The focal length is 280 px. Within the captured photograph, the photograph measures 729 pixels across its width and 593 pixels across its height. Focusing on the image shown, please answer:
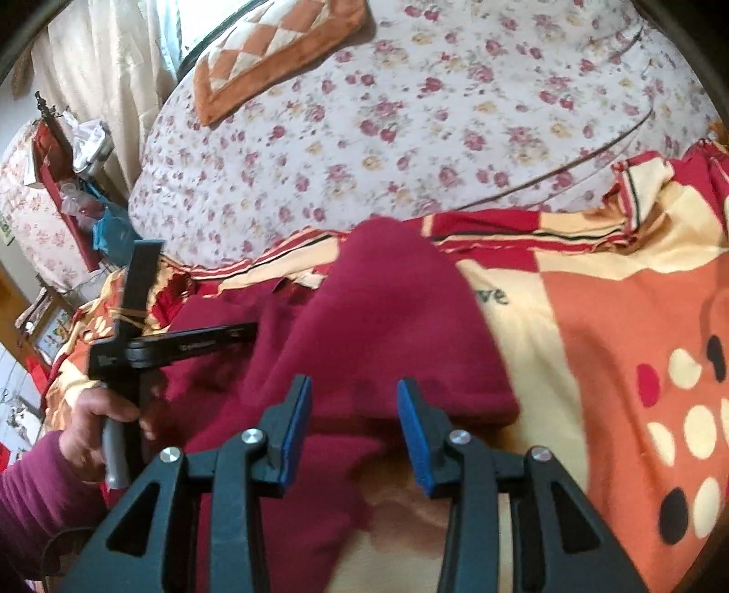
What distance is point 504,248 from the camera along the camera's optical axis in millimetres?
272

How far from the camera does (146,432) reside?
0.579 feet

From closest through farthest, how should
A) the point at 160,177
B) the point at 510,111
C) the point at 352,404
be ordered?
1. the point at 352,404
2. the point at 510,111
3. the point at 160,177

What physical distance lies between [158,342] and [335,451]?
0.14 metres

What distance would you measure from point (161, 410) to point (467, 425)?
238 mm

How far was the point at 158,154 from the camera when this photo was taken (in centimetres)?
52.5

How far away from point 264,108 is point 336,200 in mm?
233

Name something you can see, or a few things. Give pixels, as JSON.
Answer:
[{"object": "folded-in sleeve", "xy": [387, 319]}]

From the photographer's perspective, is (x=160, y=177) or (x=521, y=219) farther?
(x=160, y=177)

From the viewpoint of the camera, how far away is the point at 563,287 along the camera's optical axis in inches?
7.83

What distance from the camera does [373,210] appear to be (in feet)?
1.18

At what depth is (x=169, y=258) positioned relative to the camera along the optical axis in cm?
62.4

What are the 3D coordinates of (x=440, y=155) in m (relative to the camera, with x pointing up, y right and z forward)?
(0.195, 0.110, 0.297)

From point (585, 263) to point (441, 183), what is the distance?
19.7cm

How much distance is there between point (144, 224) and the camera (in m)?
0.69

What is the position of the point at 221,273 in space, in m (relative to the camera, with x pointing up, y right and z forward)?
(0.080, -0.270, 0.527)

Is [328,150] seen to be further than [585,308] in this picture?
Yes

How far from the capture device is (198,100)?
1.290ft
